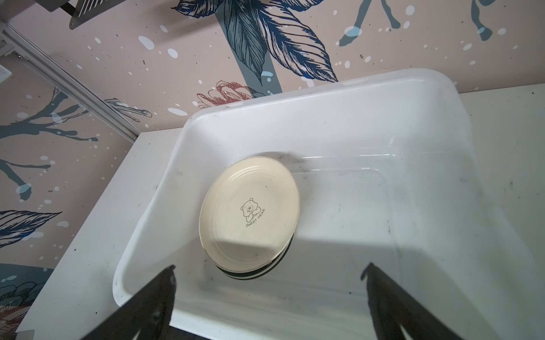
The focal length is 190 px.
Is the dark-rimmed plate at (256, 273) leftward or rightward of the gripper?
Left.
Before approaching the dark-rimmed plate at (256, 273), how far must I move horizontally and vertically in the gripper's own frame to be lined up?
2.2 centimeters left; 19.3 centimeters down.
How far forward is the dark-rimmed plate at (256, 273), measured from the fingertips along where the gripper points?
14.0 centimeters.
